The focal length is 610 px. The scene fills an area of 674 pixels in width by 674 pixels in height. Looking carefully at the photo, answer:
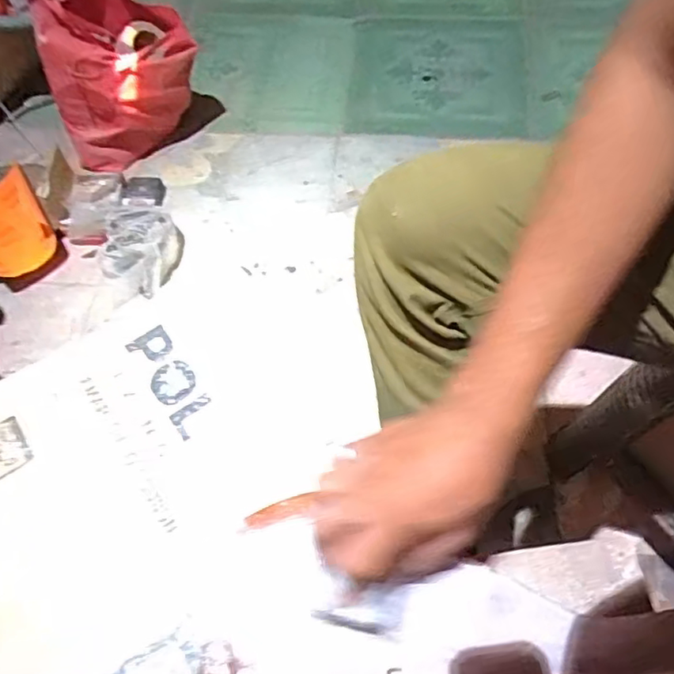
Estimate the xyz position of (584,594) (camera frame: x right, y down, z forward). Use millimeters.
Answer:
(189, 197, 454)

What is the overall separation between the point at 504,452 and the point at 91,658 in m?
0.332

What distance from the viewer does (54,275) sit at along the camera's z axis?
1136mm

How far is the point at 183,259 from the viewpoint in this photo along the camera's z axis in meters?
1.139

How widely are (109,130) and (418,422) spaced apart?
1.025 m

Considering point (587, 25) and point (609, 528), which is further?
point (587, 25)

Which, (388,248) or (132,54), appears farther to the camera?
(132,54)

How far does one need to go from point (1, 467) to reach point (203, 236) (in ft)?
2.382

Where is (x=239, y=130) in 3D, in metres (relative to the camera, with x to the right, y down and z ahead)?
(-0.204, -0.433, 1.287)

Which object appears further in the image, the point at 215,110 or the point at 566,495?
the point at 215,110

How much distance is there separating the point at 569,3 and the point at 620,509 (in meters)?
1.197

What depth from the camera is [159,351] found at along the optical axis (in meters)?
0.560

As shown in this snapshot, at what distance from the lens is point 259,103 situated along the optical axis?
53.20 inches

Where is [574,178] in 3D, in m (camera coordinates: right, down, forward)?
(0.133, -0.088, 0.335)

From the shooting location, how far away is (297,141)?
4.130ft

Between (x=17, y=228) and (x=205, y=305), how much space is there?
39.4cm

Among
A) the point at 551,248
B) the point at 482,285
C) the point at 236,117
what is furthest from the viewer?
the point at 236,117

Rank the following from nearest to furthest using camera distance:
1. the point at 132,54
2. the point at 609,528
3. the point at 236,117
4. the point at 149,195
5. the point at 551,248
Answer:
1. the point at 551,248
2. the point at 609,528
3. the point at 132,54
4. the point at 149,195
5. the point at 236,117

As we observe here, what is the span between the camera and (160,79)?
3.659ft

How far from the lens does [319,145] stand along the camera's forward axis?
4.094 feet

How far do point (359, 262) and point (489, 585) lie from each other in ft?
0.838

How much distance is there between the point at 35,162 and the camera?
4.139 feet

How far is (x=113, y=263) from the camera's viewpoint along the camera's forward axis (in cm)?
105.8
